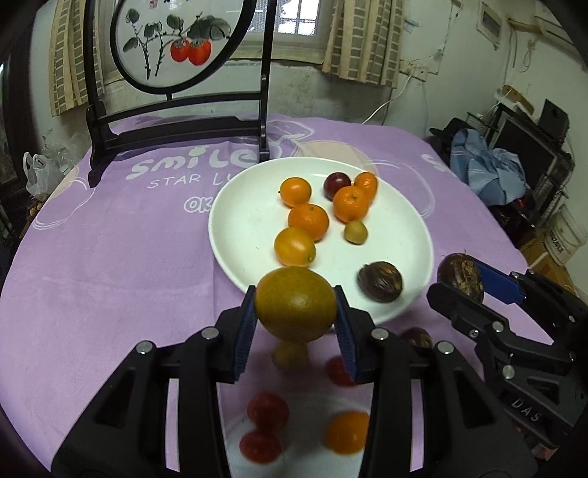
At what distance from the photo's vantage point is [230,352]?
7.0 cm

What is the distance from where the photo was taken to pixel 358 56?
609mm

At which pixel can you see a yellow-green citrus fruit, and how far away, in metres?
[296,302], 0.093 metres

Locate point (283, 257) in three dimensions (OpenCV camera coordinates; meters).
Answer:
(-0.009, 0.022, 0.206)

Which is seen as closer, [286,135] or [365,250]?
[365,250]

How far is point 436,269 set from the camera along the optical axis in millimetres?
241

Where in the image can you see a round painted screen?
[176, 40]

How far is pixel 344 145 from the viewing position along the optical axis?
404mm

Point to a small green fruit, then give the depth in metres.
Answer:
[355,232], 0.243 metres

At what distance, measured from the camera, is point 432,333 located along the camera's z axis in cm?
18.7

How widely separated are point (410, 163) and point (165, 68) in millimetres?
494

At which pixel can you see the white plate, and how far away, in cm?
(239, 228), 24.7 cm

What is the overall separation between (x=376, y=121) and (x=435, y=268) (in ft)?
3.310

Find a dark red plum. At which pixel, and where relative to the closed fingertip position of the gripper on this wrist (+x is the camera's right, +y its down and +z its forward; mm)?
(336, 183), offset (56, -100, 155)

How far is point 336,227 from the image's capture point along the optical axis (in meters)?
0.272

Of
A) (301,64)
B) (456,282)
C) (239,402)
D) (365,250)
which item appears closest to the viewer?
(456,282)

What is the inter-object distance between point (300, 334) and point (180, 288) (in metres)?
0.150

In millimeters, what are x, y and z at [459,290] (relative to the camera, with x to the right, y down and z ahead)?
(88, 30, 93)

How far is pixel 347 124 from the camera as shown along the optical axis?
49.7cm

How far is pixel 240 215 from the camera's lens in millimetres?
259

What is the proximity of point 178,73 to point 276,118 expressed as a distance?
0.880 ft

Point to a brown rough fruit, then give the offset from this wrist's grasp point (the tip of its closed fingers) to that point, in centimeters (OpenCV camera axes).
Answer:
(380, 281), offset (7.8, 0.8, 6.0)

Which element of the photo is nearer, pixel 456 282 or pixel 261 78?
pixel 456 282
